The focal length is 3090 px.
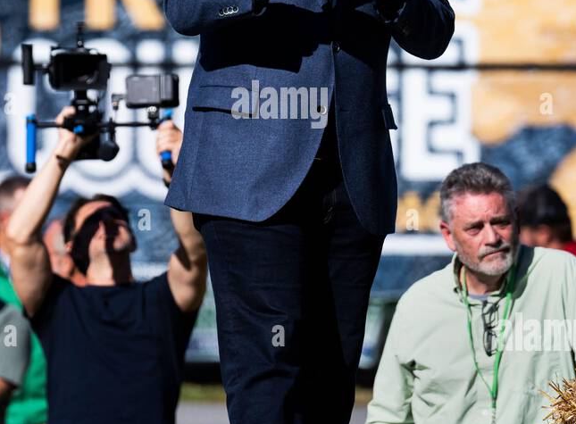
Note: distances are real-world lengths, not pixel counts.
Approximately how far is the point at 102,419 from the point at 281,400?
367 centimetres

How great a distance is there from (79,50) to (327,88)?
2.26m

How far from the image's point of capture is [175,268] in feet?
35.6

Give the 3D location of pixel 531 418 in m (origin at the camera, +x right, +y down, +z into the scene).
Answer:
(0.73, 0.61, 9.22)

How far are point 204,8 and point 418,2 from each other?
53cm

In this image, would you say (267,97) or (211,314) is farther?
(211,314)

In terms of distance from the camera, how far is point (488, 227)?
950 centimetres

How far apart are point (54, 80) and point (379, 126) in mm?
2123

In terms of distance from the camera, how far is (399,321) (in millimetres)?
9682

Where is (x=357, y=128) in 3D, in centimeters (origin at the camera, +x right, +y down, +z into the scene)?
(17, -20, 745)

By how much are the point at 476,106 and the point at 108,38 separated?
2.64m

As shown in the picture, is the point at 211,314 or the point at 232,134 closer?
the point at 232,134

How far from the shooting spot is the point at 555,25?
2114cm

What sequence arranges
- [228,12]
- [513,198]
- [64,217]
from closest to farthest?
[228,12], [513,198], [64,217]

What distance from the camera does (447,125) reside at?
2106cm

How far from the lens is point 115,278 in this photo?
11.4 metres

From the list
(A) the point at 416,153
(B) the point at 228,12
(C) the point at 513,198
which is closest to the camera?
(B) the point at 228,12

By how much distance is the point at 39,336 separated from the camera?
11.2 m

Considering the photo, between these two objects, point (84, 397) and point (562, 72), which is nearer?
point (84, 397)

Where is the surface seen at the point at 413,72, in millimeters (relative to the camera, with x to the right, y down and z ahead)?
(852, -943, 20909)

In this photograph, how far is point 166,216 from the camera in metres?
21.4

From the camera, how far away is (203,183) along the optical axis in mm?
7410

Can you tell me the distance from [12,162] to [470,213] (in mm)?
11936
